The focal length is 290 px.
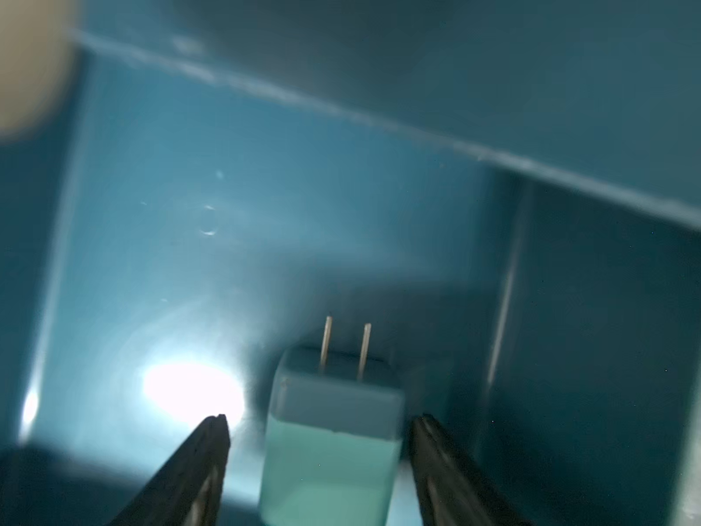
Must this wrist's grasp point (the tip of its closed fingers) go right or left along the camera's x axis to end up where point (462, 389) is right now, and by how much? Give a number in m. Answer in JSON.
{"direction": "right", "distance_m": 0.052}

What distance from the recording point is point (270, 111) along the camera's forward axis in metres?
0.113

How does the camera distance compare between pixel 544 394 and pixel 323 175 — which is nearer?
pixel 544 394

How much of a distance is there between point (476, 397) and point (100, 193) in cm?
16.3

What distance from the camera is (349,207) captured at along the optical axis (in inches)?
4.52

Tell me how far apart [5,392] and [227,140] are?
0.121m

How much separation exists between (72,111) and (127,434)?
0.382 ft

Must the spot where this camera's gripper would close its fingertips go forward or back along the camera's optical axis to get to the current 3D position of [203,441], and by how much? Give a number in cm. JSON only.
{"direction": "back", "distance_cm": 1.9}

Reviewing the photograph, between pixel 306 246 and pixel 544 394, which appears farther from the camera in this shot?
pixel 306 246

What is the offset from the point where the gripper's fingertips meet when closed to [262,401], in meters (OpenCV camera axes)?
(-0.024, -0.001, 0.014)

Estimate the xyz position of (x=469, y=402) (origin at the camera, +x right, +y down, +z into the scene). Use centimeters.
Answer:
(4.4, 4.9, 11.7)

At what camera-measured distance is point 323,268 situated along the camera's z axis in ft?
0.372

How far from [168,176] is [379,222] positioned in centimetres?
8.4

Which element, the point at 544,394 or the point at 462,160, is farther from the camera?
the point at 462,160

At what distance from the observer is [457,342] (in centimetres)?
11.7

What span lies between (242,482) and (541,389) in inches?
4.20

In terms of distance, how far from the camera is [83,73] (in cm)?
10.1

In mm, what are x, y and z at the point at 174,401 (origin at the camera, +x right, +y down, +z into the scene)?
(-67, 49, 106)

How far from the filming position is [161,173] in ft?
0.354

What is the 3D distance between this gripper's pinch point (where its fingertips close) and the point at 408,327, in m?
0.047

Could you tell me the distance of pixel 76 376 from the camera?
0.335ft

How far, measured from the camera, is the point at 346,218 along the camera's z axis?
0.115 meters

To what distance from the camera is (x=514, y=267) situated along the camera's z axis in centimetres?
11.8

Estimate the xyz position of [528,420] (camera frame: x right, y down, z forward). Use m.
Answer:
(0.053, 0.045, 0.096)

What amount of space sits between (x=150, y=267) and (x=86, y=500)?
8.6cm
